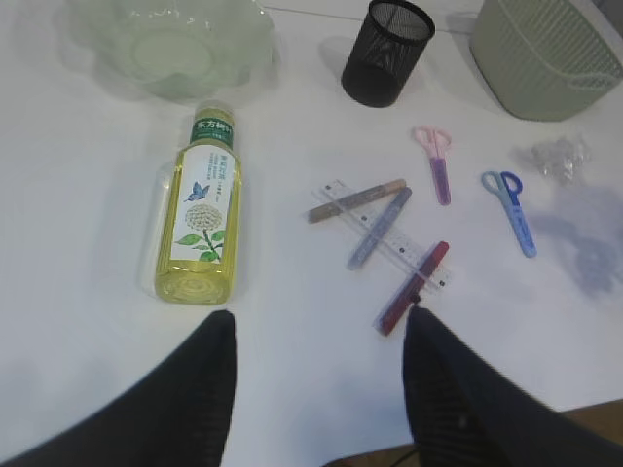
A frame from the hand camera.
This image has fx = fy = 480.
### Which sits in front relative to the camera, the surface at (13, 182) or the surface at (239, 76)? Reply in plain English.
The surface at (13, 182) is closest.

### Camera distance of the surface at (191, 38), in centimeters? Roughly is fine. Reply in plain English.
Approximately 58 cm.

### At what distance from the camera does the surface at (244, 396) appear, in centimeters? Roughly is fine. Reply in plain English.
Somewhere near 37 cm.

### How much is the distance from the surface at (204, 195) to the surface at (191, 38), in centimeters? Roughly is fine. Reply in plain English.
They're about 28 cm apart.

